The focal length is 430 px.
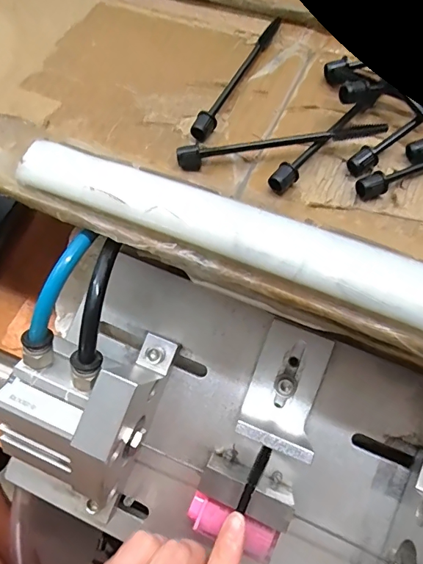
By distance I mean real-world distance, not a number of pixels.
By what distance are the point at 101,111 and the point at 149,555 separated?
0.224 metres

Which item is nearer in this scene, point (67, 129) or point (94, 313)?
point (94, 313)

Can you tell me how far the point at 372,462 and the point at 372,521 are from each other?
1.22 inches

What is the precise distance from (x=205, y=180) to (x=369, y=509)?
20.1cm

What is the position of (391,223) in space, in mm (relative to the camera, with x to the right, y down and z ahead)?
(82, -27, 197)

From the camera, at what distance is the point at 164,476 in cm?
25.9

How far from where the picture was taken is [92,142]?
0.745ft

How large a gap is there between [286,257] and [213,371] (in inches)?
4.30

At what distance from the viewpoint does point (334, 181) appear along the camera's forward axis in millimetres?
211

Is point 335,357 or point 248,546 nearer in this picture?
point 248,546

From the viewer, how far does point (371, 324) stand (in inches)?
6.92

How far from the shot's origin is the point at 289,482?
0.809ft

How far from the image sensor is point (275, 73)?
0.242m

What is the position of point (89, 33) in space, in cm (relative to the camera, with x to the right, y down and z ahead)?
(-7.6, -15.5, 26.7)

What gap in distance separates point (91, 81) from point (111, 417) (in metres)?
0.187

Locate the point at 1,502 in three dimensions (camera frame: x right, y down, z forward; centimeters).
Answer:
(-20.6, 21.7, 42.2)

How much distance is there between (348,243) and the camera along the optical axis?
0.179 meters

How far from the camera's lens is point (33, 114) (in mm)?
238

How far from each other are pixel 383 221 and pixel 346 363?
9.3 cm

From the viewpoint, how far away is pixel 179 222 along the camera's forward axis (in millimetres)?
188

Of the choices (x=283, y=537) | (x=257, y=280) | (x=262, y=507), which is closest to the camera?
(x=257, y=280)

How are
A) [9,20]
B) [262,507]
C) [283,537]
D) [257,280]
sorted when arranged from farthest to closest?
1. [9,20]
2. [283,537]
3. [262,507]
4. [257,280]

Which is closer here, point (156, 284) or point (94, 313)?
point (94, 313)
